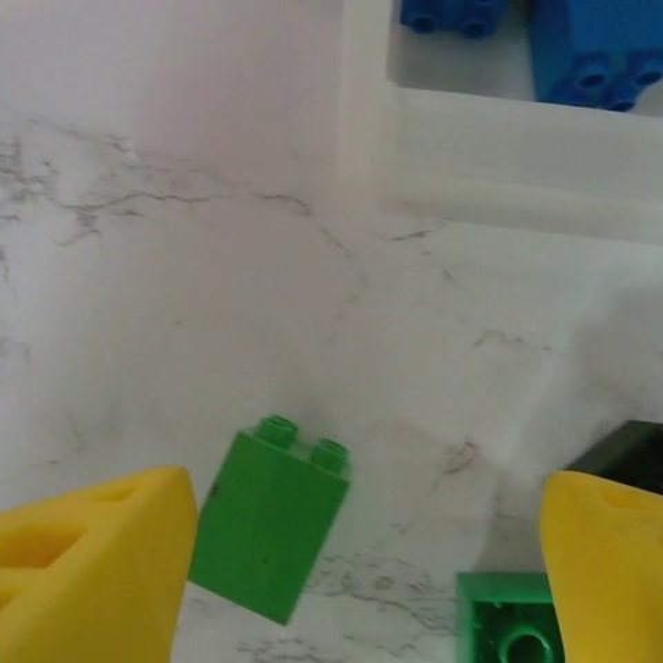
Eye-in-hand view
Where is the black brick seen at (641,463) left-right relative to the gripper fingers, and how far? Report lengths in cm. Digits only. Count left as positive. -7.3
If the gripper were to line up with the small green brick seen at (268,524), would it shift left or right? left
Along the gripper's pointing direction, would the small green brick seen at (268,524) lie beyond a 1 cm advance? Yes.
How far left/right, up/down and in/out from the fingertips is the long green brick seen at (517,630)? Report lengths in cm. Digits only. Count left and down and forward as positive. -3.9, 6.5, 1.6
how far forward along the tool axis is the black brick seen at (641,463) relative to the finger tips
Report lengths in cm. Digits only. 4.0
How far above or below the gripper's pointing line does the small green brick seen at (268,524) sit in the in-hand camera? Report lengths in cm. Digits only. Use signs: + is down. 3.5
